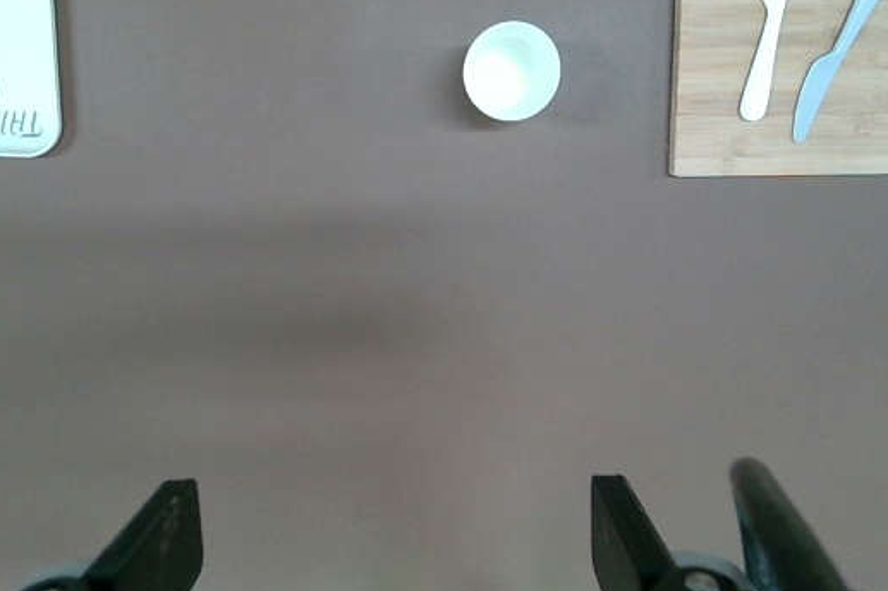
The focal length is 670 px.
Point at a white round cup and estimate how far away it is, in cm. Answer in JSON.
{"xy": [512, 62], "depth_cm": 55.9}
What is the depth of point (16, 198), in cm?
63.0
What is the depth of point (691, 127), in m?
0.593
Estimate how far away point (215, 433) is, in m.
0.667
